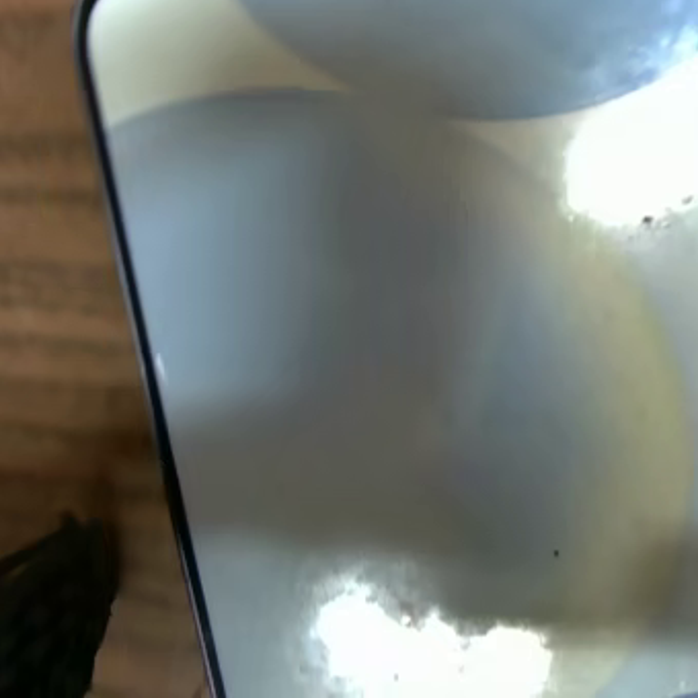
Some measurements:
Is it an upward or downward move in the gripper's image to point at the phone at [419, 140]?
Up.

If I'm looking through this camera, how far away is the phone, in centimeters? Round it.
8 centimetres.

